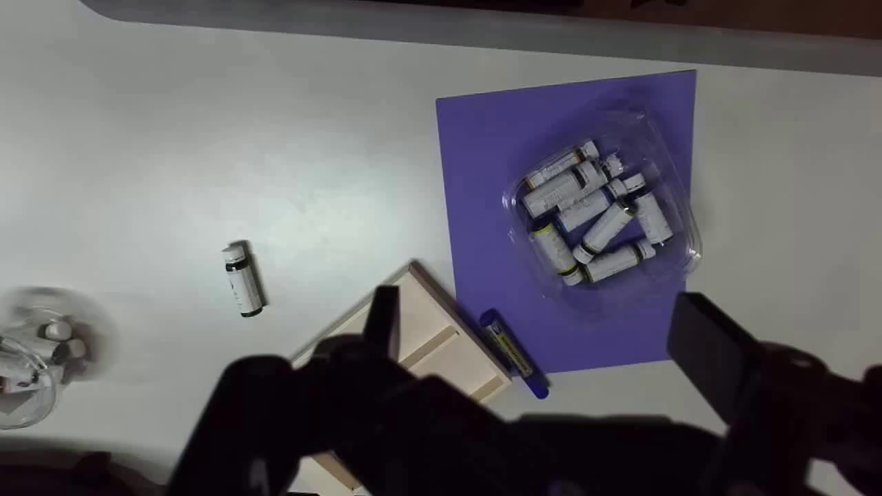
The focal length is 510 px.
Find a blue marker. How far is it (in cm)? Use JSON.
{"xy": [513, 352], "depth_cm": 58.0}
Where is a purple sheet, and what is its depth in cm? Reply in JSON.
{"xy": [482, 158], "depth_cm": 52.7}
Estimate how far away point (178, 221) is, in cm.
54.5
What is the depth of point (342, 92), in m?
0.504
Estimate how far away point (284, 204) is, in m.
0.540
